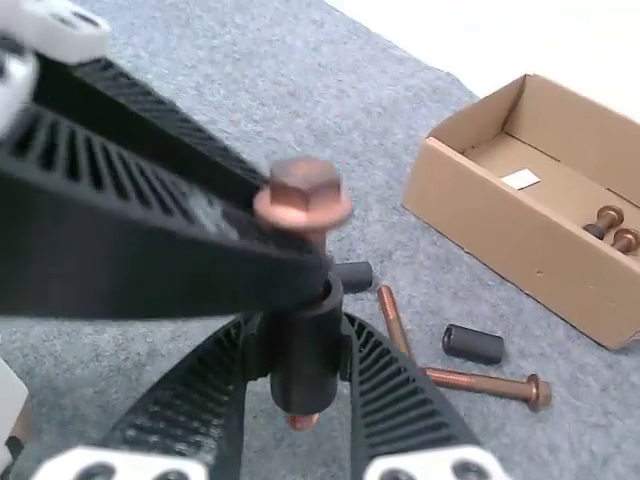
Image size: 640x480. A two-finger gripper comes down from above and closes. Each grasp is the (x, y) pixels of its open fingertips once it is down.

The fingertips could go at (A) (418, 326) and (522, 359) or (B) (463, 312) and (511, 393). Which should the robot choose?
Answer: A

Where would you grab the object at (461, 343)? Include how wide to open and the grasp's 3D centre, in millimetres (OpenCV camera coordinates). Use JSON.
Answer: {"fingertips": [[469, 376], [470, 325]], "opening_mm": 38, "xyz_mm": [89, 70, 288]}

